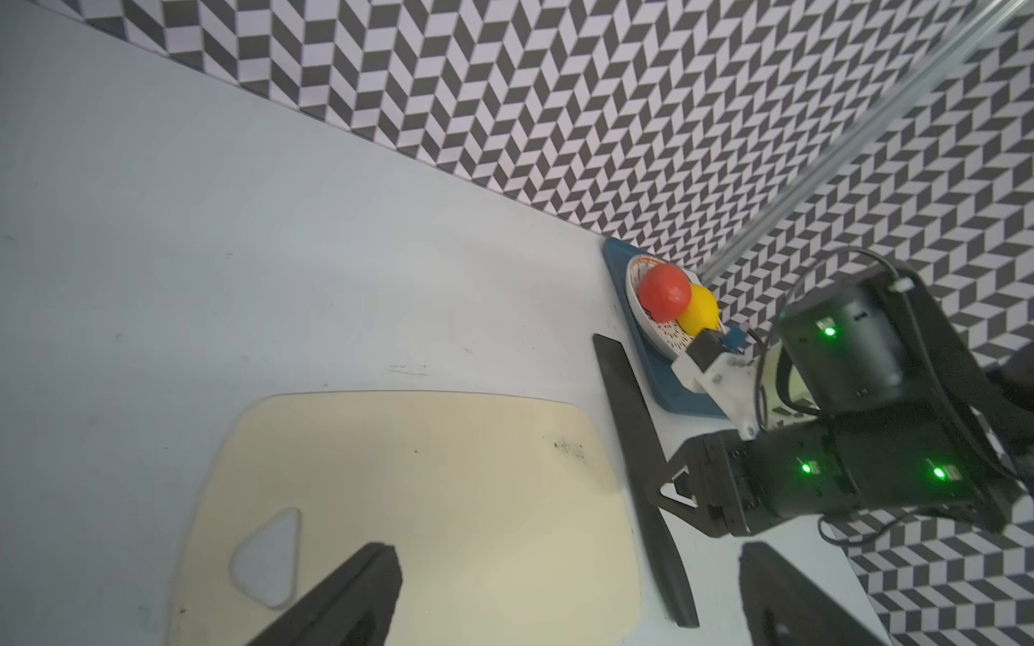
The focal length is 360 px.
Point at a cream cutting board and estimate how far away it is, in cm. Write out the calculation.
Pixel: (468, 478)
Edges: (194, 518), (627, 518)
Span in pixels = 627 - 194 = 433 px
Actual span: about 31.6 cm
Depth = focal length * actual span / span in pixels = 360 * 31.6 / 433 = 26.3 cm
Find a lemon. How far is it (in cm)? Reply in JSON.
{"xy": [698, 317], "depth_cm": 56.4}
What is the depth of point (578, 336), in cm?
46.8
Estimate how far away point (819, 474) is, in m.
0.210
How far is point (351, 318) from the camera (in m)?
0.306
